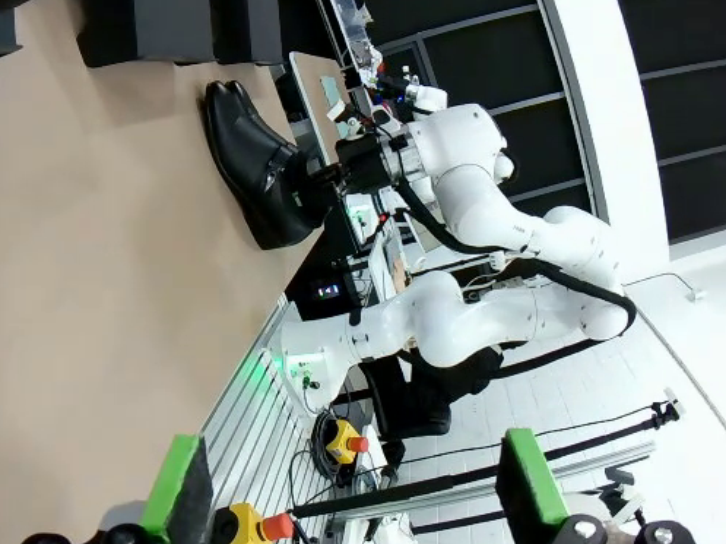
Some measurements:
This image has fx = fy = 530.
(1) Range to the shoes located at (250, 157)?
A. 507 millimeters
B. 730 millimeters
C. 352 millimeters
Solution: B.
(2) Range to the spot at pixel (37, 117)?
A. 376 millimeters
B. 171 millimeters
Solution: A.
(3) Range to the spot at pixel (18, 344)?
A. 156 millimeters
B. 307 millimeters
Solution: B.
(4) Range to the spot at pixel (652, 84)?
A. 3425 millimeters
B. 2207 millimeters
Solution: A.
